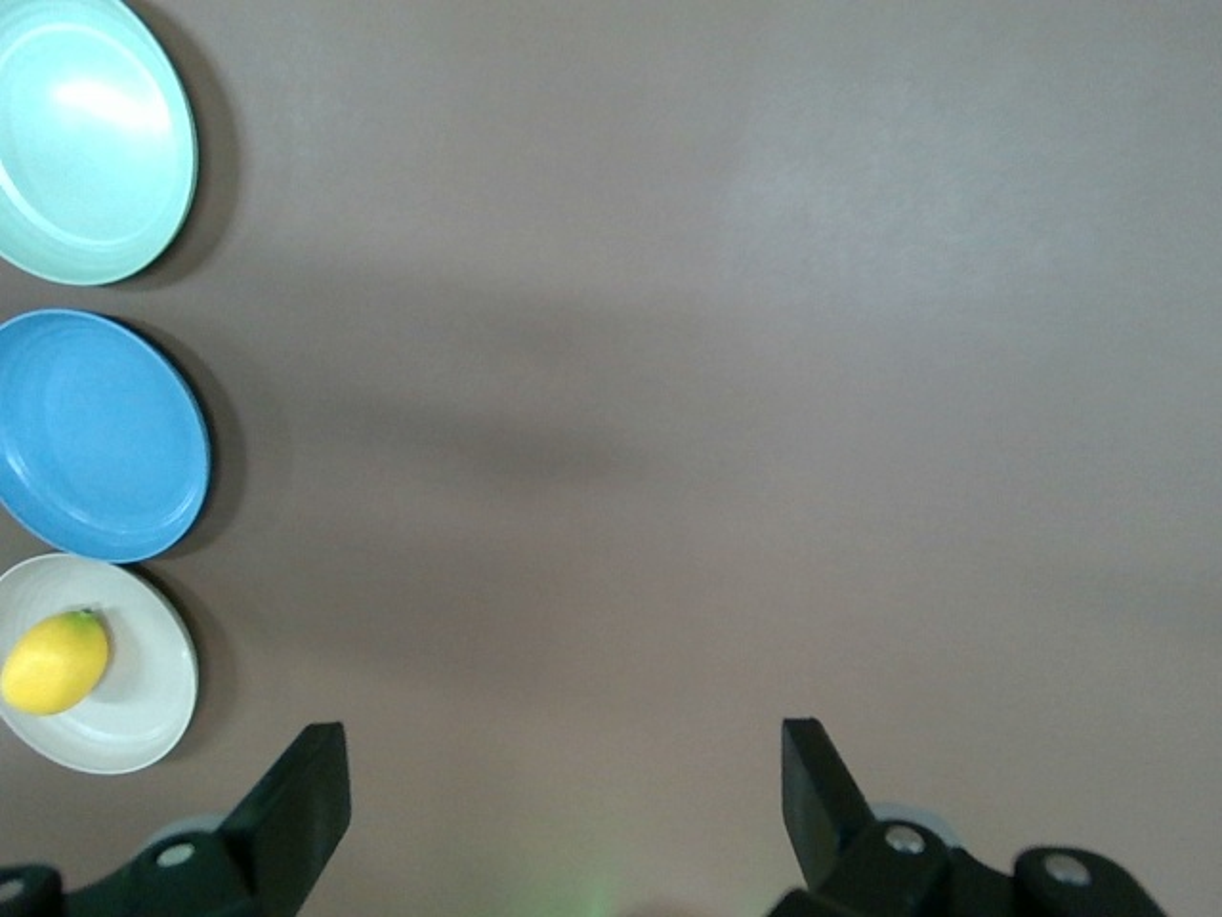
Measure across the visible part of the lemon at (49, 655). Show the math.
Physical size ≈ 6.5 cm
Edge pixels: (26, 632), (87, 693)
Size in the image = √((87 − 26)² + (693 − 632)²) = 86 px
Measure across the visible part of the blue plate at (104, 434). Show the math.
Physical size ≈ 18.8 cm
Edge pixels: (105, 319), (105, 558)
Size in the image = 558 − 319 = 239 px
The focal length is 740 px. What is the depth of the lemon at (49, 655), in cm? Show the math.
Depth = focal length × physical size ÷ size in the image = 740 × 6.5 ÷ 86 = 55.9 cm
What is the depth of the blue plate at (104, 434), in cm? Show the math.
Depth = focal length × physical size ÷ size in the image = 740 × 18.8 ÷ 239 = 58.2 cm
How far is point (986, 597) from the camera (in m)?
0.512
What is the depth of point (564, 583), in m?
0.554
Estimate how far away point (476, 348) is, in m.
0.517
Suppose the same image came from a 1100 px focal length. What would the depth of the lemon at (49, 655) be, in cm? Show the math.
Depth = focal length × physical size ÷ size in the image = 1100 × 6.5 ÷ 86 = 83.1 cm
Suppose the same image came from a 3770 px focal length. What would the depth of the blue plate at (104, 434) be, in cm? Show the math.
Depth = focal length × physical size ÷ size in the image = 3770 × 18.8 ÷ 239 = 296.6 cm
